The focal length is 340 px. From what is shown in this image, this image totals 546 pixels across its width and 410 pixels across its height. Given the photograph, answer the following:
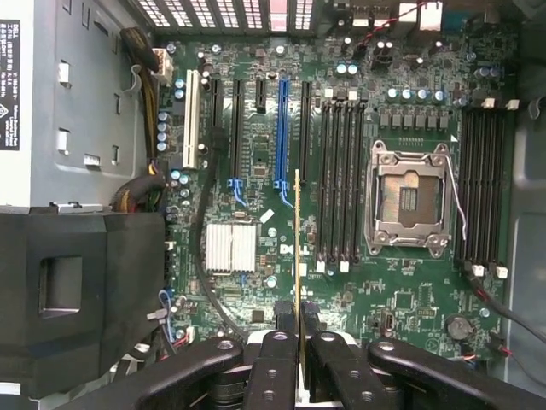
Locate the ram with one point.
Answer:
(296,238)

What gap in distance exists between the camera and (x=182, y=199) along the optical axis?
1.024 ft

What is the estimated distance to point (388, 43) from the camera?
29.0 cm

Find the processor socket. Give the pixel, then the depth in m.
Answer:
[409, 198], 0.301 m

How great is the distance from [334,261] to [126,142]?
0.658ft

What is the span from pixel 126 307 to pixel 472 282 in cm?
27.5

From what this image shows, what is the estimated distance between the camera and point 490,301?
0.876ft

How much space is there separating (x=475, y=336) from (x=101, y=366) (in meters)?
0.31

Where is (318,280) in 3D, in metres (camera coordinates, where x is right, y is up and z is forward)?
(0.043, -0.066, 0.309)

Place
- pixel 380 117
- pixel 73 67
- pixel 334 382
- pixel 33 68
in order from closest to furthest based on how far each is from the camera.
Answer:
pixel 334 382
pixel 33 68
pixel 73 67
pixel 380 117

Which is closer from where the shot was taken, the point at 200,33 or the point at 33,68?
the point at 33,68

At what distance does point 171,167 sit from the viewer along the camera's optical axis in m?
0.30

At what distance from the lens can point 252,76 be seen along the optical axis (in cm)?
30.7

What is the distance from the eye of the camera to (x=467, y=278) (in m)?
0.29

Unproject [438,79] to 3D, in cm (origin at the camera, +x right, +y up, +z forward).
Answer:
(15.1, 11.6, 30.0)

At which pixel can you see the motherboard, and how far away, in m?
(260,158), 0.308 m

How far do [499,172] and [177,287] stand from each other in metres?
0.31

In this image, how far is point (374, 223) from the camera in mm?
302

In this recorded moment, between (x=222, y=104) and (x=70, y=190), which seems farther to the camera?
(x=222, y=104)

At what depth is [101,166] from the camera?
23.3cm
